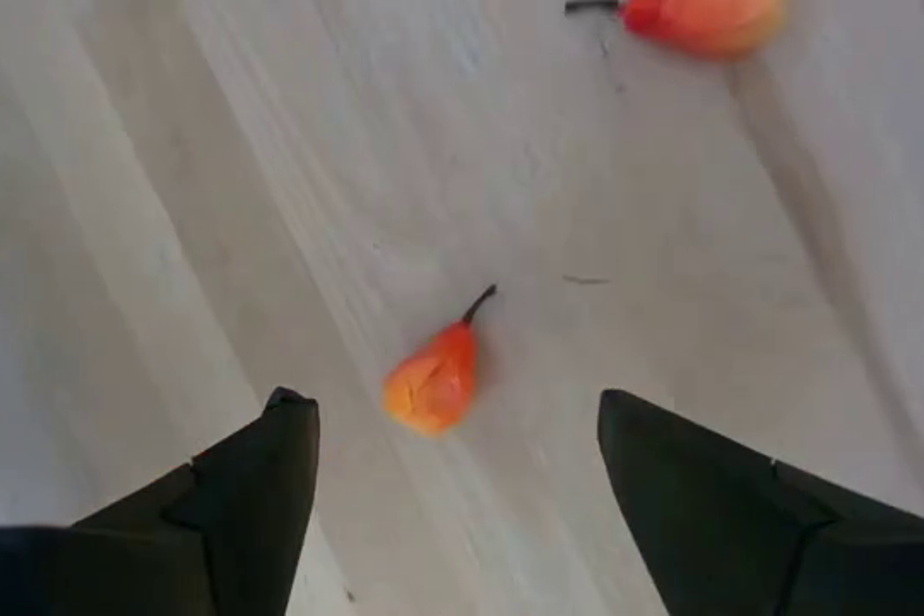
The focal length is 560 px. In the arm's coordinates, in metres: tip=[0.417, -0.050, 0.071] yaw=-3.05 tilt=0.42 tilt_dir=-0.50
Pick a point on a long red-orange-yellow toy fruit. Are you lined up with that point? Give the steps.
Long red-orange-yellow toy fruit: at (432, 379)
Spot straight below the gripper: (518, 347)
Offset right in the picture ≈ -0.022 m
Offset up in the picture ≈ -0.008 m
Picture right, in the arm's axes = (cos(yaw), sin(yaw)) = (cos(-3.05), sin(-3.05)) = (-0.996, -0.091)
Picture up, in the arm's axes = (-sin(yaw), cos(yaw)) = (0.091, -0.996)
Move = offset right * picture right + offset up * picture up = -0.022 * (-0.996, -0.091) + (-0.008) * (0.091, -0.996) = (0.021, 0.010) m
Target = tip + move = (0.417, -0.050) + (0.021, 0.010) = (0.438, -0.040) m
Distance to move = sqrt(0.021^2 + 0.010^2) = 0.023 m
Lined up (within 0.02 m)? 0.023 >= 0.02, so no
